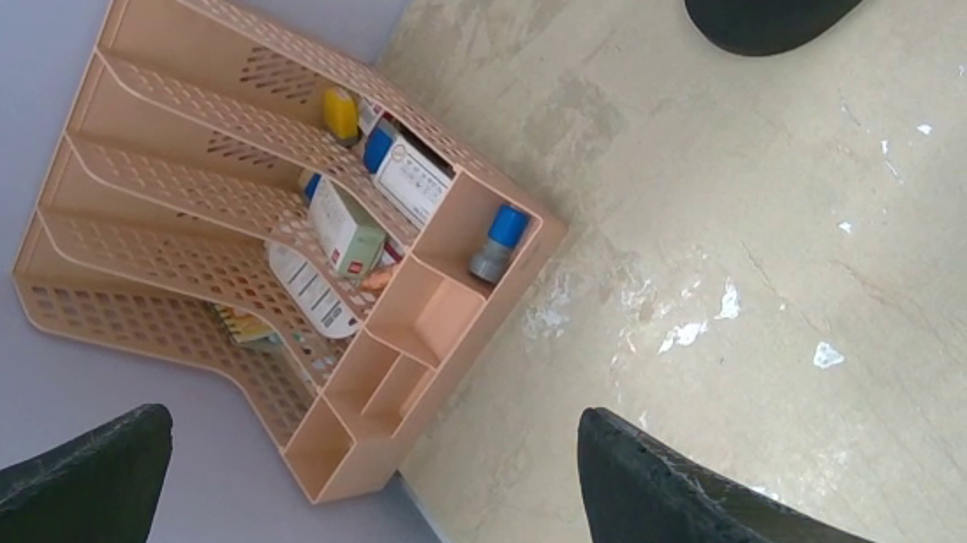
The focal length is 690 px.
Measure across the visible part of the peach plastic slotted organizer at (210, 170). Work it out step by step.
True size ≈ 41.9 cm
Edges: (71, 114), (469, 365)
Apparent size = √((469 - 71)² + (365 - 114)²) = 471 px
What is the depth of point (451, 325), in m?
0.622
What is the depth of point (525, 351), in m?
0.599
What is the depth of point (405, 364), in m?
0.624
